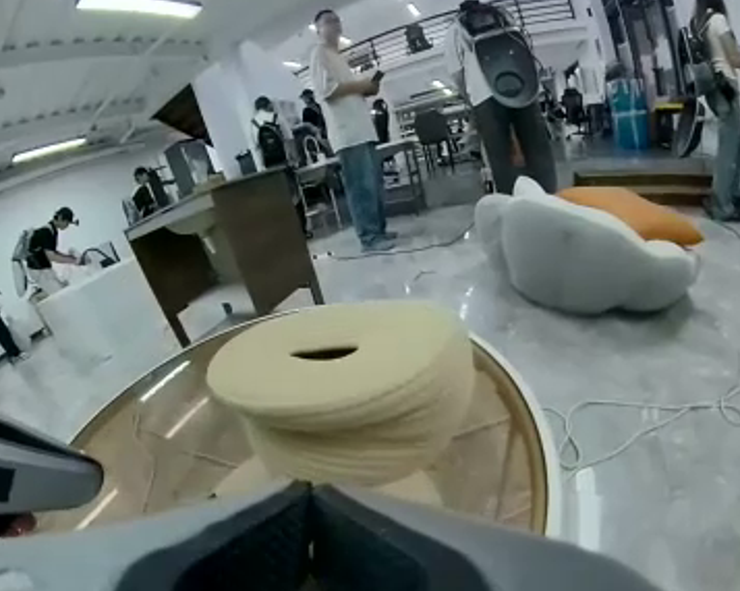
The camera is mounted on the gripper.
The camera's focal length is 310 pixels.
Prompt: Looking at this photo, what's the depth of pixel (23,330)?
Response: 293 cm.

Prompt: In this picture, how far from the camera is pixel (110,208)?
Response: It's roughly 417 cm from the lens.

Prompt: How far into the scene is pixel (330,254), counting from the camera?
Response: That's 263 cm.

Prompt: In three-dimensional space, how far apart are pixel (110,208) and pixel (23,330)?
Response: Somewhere around 250 cm.

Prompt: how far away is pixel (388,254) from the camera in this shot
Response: I'd estimate 227 cm.

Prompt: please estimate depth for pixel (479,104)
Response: 176 cm, roughly.

